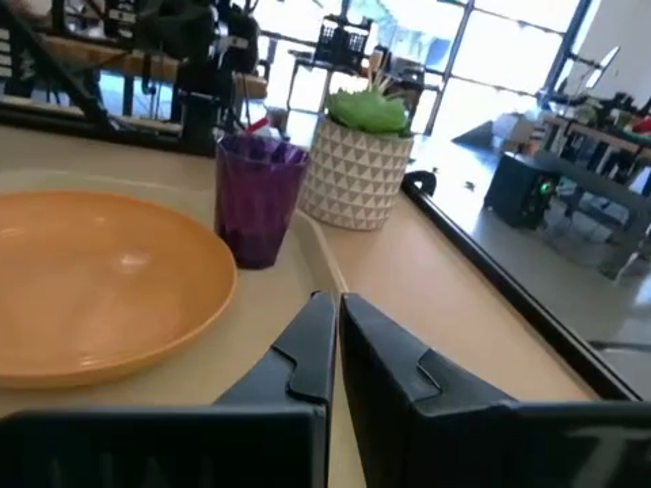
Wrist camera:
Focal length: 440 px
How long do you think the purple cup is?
about 135mm

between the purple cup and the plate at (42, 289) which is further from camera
the purple cup

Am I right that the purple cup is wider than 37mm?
yes

